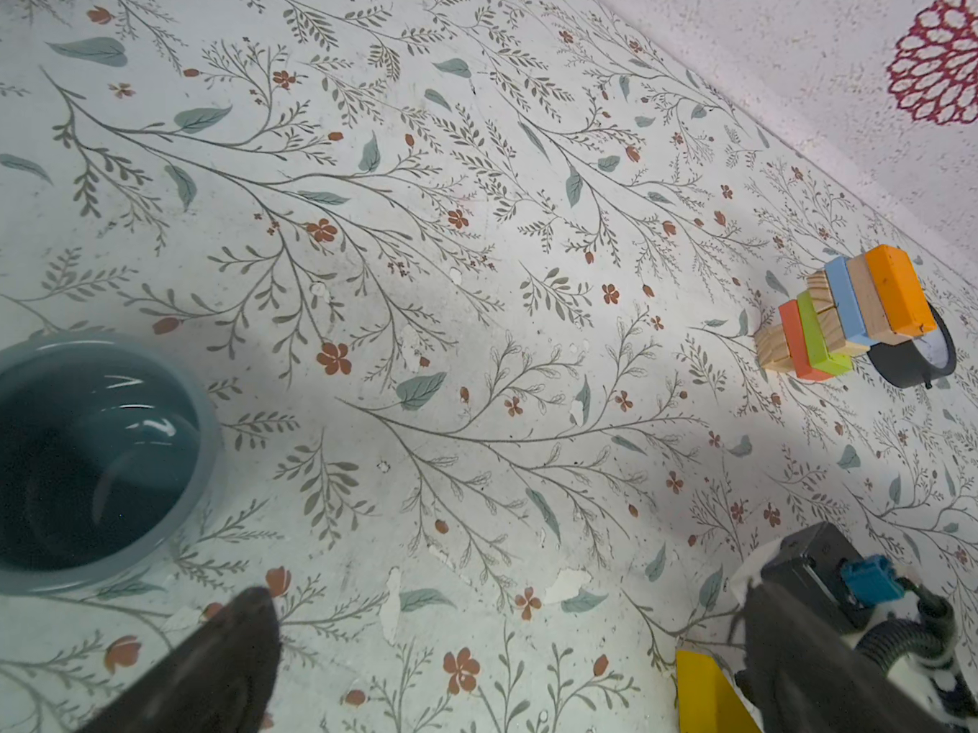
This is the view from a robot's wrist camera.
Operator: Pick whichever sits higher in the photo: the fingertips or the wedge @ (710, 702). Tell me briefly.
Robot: The fingertips are higher in the photo.
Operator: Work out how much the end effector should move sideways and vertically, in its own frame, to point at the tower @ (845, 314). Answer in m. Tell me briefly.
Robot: You'd move 0.247 m right and 0.060 m down.
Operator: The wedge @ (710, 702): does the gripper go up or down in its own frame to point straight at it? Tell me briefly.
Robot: It's down in the gripper's frame.
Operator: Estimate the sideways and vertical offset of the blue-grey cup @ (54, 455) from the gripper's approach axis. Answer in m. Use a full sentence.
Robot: It's 0.184 m left and 0.040 m down in the gripper's frame.
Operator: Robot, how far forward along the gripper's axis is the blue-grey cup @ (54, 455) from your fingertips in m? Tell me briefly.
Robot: Around 0.096 m to go.
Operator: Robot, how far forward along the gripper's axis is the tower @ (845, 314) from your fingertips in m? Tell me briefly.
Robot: Around 0.263 m to go.
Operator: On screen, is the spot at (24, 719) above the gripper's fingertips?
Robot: No.
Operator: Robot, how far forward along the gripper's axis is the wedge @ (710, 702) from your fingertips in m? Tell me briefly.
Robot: Around 0.091 m to go.
